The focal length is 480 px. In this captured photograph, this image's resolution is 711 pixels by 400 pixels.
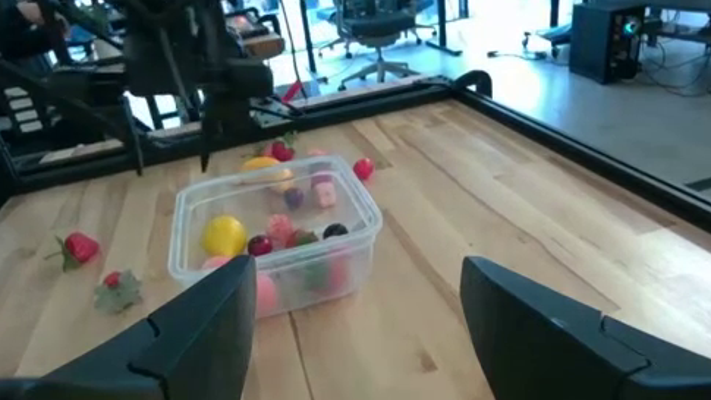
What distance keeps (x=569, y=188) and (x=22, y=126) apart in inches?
58.22

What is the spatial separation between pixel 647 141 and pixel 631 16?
1177 millimetres

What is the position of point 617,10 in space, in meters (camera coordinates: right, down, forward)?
(1.590, -1.151, 2.972)

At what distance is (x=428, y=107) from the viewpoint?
2.691ft

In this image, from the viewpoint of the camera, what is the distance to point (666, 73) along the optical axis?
3128 mm

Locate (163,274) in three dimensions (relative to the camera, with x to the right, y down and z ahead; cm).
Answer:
(-18.9, 7.3, 45.7)

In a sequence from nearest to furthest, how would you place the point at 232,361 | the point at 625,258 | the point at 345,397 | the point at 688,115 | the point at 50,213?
the point at 232,361
the point at 345,397
the point at 625,258
the point at 50,213
the point at 688,115

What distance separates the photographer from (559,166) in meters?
0.565

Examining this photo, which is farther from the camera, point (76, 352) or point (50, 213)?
point (50, 213)

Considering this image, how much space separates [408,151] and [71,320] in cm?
44.6

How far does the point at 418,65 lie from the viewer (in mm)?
3575

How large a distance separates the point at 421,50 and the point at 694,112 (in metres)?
1.990

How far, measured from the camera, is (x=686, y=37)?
3.014 m

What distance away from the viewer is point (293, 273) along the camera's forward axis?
0.356 meters

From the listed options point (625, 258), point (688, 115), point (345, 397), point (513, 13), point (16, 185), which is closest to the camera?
point (345, 397)

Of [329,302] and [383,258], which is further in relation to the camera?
[383,258]

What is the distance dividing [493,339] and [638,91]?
333.3cm

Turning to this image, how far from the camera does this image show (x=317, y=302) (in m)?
0.389

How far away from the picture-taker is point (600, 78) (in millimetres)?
3141

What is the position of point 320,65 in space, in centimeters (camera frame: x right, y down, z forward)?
(-28.0, -104.6, 368.4)

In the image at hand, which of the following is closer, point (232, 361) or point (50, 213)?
point (232, 361)

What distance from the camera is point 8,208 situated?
2.140ft

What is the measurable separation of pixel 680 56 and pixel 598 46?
2.700ft
